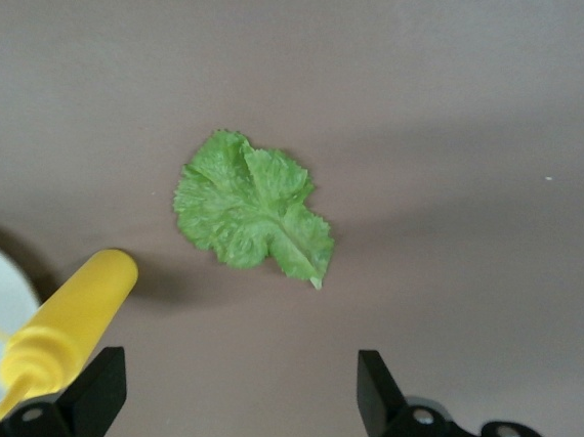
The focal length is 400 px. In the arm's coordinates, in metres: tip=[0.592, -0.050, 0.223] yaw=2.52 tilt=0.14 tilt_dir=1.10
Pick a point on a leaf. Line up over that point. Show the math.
Leaf: at (249, 216)
Going straight down, the gripper lands at: (251, 227)
Gap right in the picture: about -0.001 m
Gap up in the picture: about 0.009 m
Picture right, in the arm's axes = (cos(yaw), sin(yaw)) = (cos(2.52), sin(2.52)) = (-0.813, 0.582)
Picture up, in the arm's axes = (-sin(yaw), cos(yaw)) = (-0.582, -0.813)
Move = gap right * picture right + gap up * picture up = -0.001 * (-0.813, 0.582) + 0.009 * (-0.582, -0.813) = (-0.004, -0.008) m
New position = tip + move = (0.592, -0.050) + (-0.004, -0.008) = (0.588, -0.058) m
Distance to move = sqrt((-0.004)^2 + (-0.008)^2) = 0.009 m
Lined up before moving (within 0.02 m)? 0.009 < 0.02, so yes
